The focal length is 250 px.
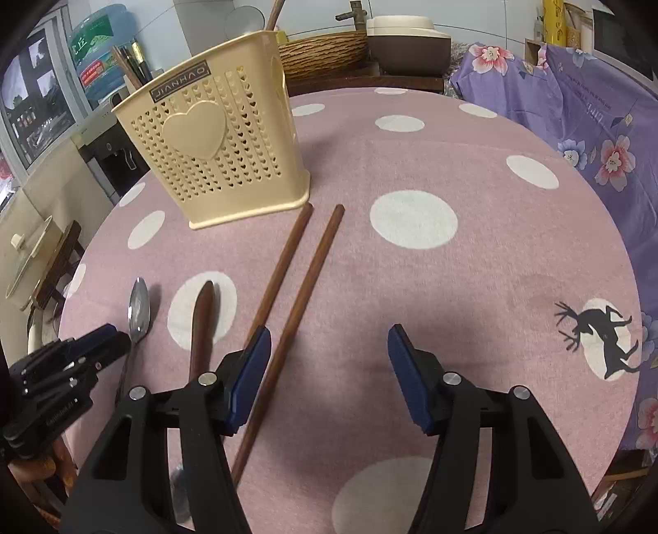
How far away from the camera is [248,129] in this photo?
15.9 centimetres

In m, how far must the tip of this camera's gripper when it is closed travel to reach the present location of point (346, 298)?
0.04

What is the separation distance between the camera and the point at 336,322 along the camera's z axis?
0.15 metres

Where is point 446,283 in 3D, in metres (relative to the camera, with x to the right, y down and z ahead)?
(0.075, 0.012, 0.151)

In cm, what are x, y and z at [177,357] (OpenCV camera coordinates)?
(-11.1, 6.7, 15.1)

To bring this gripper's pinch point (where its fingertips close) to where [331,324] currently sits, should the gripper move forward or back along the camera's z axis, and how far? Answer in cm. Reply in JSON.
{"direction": "forward", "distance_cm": 2.1}

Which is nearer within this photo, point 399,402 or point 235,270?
point 399,402

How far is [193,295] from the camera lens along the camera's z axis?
18.2 centimetres

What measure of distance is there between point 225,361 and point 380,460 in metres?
0.09

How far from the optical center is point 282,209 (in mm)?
221

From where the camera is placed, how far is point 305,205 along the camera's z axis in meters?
0.21

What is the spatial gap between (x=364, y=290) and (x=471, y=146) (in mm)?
236

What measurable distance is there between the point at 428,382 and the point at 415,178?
7.74 inches

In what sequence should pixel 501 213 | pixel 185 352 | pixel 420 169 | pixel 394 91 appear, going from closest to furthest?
pixel 185 352
pixel 501 213
pixel 420 169
pixel 394 91

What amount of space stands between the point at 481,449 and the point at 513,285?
107 millimetres

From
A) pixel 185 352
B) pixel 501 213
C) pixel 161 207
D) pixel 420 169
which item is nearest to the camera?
pixel 185 352

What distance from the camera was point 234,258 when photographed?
0.20 m

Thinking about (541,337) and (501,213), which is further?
(501,213)

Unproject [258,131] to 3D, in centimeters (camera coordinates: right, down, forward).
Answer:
(-5.2, -9.7, 16.1)

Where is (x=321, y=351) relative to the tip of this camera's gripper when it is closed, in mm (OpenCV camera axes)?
(-6, 14, 11)

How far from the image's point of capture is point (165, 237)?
0.24 metres

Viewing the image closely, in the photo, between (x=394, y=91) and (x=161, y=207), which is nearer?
(x=161, y=207)

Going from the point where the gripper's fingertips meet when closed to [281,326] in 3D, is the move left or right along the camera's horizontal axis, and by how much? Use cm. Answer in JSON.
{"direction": "left", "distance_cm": 3.2}

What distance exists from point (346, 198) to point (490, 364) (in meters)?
0.17

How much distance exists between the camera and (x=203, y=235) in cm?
22.6

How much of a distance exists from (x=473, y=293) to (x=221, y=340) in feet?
0.55

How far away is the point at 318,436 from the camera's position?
0.11 m
